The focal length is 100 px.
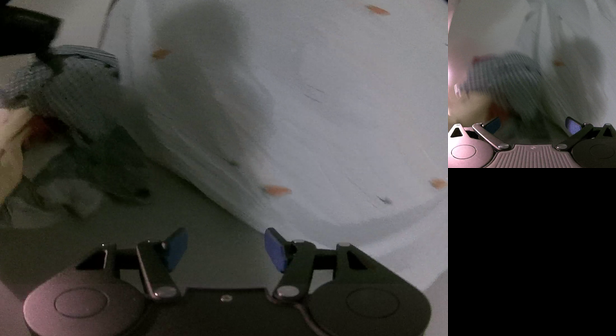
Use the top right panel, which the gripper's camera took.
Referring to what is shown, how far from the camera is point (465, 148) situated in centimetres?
4.6

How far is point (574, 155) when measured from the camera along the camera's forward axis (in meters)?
0.04

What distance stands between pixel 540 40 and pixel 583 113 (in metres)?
0.46

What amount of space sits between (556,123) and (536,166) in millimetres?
555

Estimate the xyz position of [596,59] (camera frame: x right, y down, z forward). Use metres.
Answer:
(0.302, -0.126, 0.389)

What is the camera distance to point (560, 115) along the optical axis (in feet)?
1.72

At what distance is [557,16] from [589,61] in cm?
29.7

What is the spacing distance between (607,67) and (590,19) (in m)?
0.26

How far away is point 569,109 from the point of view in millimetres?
490

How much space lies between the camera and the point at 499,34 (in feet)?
1.75

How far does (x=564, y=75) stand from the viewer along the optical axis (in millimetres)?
478

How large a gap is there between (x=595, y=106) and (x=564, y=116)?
183 millimetres

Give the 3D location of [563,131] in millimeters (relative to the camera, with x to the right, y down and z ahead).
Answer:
(191, 284, 522)

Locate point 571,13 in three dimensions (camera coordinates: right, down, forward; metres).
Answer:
(0.205, -0.379, 0.391)

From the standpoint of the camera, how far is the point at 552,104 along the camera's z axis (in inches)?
21.06

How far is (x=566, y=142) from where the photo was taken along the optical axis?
0.06 m

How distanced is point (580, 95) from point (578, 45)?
250 mm

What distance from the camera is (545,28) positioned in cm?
47.7
